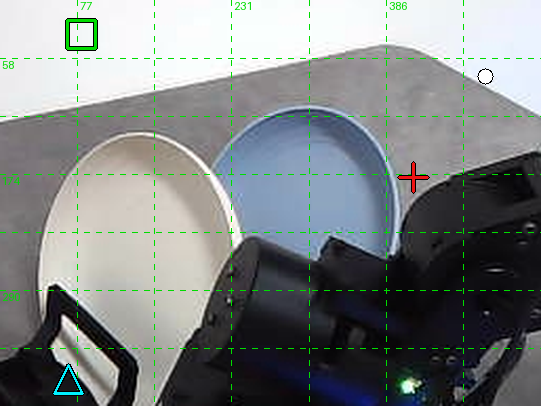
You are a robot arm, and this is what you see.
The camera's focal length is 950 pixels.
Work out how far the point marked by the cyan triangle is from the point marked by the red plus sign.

About 50.2 cm

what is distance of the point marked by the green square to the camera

About 105.5 cm

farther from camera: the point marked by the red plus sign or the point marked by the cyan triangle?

The point marked by the red plus sign

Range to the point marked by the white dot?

About 159.8 cm

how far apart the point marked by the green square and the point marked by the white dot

About 77.8 cm

